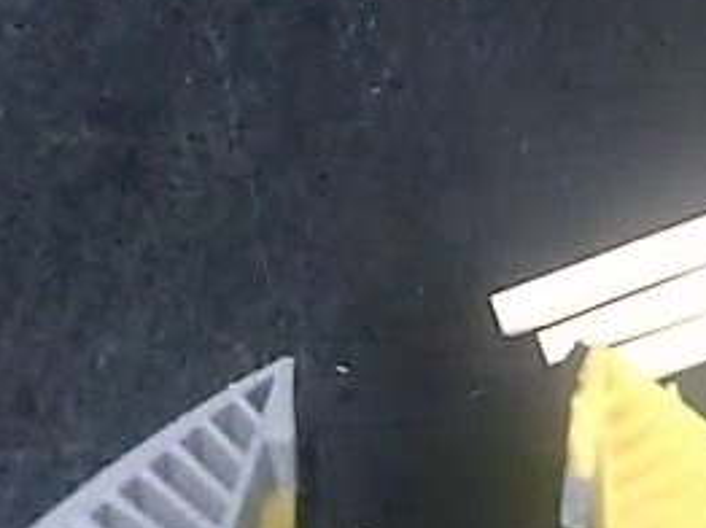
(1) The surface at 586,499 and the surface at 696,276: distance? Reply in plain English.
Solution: The actual distance between the surface at 586,499 and the surface at 696,276 is close to 42 mm.
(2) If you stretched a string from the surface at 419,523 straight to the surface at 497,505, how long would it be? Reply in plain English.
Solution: The straight-line distance between the surface at 419,523 and the surface at 497,505 is 10 mm.
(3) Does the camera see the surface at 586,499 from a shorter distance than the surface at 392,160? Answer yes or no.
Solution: yes
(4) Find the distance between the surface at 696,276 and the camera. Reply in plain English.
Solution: The estimated depth of the surface at 696,276 from the camera is 148 mm.
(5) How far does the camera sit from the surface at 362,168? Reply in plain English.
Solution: Along the camera's viewing axis, the surface at 362,168 is 147 mm out.
